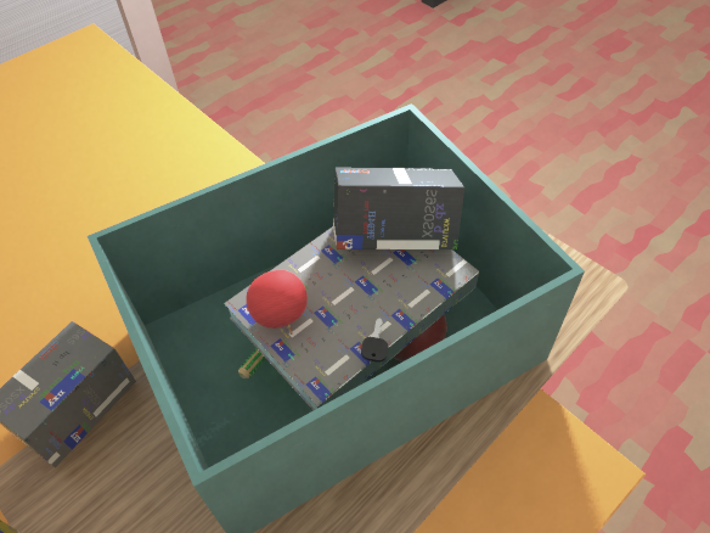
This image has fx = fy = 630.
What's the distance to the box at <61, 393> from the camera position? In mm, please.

Maybe 644 millimeters.

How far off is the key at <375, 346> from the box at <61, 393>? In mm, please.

Around 325 millimeters, point to point.

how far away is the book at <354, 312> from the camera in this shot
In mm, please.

650 millimeters or so.

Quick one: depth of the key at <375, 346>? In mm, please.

It's 619 millimeters away.

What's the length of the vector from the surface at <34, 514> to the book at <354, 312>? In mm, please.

Roughly 388 millimeters.

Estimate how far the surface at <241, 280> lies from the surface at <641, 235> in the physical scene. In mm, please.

That's roughly 1219 millimeters.

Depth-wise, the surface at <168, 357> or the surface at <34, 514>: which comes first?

It looks like the surface at <34, 514> is nearer.

